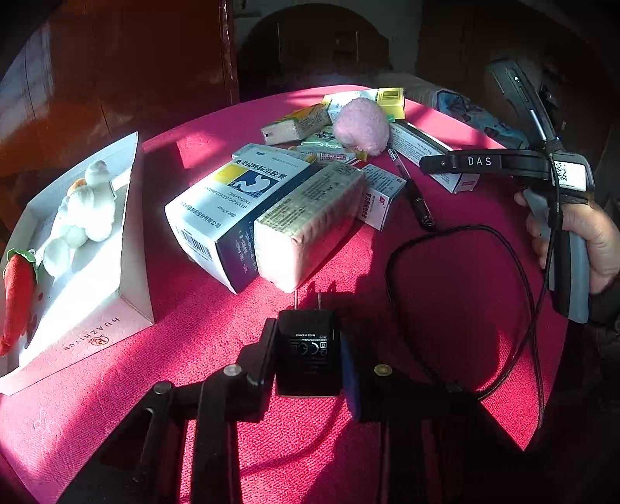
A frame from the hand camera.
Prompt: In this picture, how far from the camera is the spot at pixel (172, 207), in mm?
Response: About 117 mm

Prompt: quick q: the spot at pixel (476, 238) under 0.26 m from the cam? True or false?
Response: True

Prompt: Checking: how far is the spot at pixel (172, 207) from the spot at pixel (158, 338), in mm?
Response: About 79 mm

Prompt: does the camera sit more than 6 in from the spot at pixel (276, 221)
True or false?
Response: False

